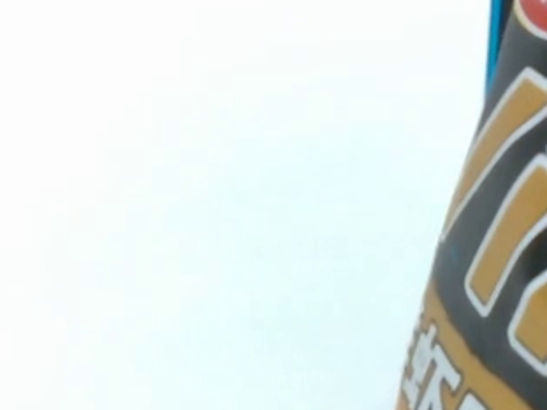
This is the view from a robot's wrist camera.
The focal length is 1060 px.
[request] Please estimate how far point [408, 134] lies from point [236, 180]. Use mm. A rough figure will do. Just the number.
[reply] 78
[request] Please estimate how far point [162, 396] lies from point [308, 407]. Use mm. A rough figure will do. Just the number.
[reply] 70
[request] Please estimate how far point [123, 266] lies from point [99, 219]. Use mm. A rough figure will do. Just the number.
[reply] 24
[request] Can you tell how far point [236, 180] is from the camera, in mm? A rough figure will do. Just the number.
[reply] 464
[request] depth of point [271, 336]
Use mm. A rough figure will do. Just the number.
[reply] 489
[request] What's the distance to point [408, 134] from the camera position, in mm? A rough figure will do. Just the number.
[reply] 468
